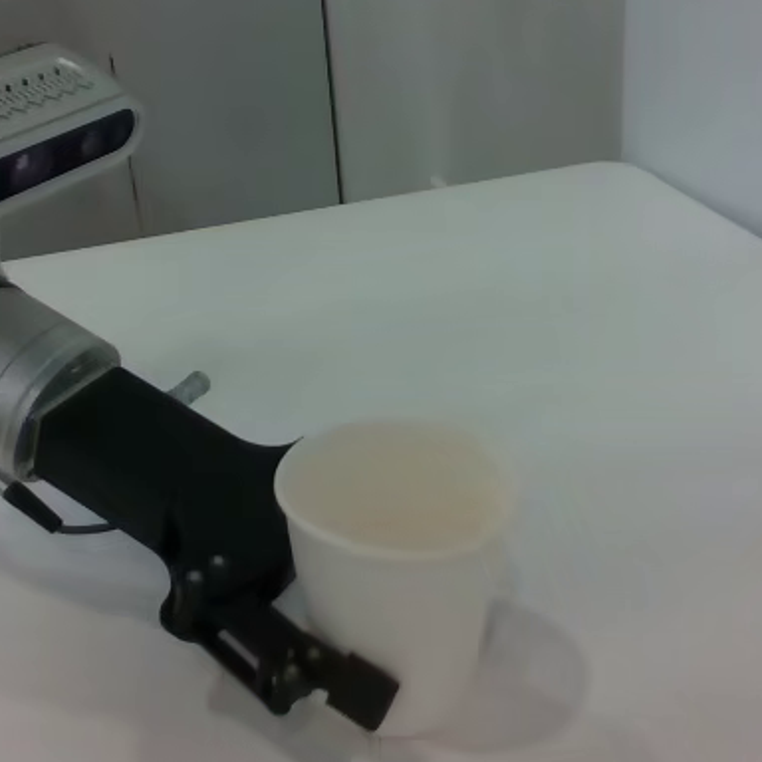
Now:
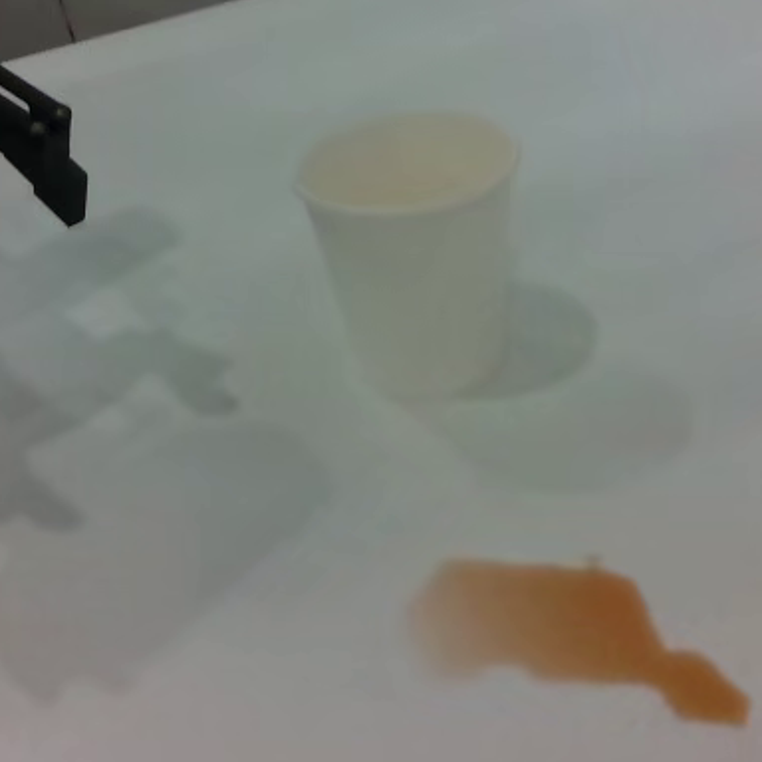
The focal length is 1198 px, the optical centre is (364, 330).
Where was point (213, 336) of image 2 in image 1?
hidden
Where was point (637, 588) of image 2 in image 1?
out of view
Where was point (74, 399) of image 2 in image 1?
[72, 632]
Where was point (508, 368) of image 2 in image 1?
[519, 655]
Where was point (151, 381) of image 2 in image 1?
[153, 622]
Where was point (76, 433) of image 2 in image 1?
[69, 672]
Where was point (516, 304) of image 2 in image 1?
[533, 581]
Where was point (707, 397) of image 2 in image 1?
[722, 719]
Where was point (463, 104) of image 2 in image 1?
[500, 350]
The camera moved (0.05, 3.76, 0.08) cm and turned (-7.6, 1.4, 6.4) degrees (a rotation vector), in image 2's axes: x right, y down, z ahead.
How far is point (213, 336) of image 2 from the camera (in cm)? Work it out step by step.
Match in image 1: hidden, so can't triangulate
Depth ≈ 47.4 cm
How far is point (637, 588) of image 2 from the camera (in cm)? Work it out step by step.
Match in image 1: out of view, so can't triangulate
Depth ≈ 34.5 cm
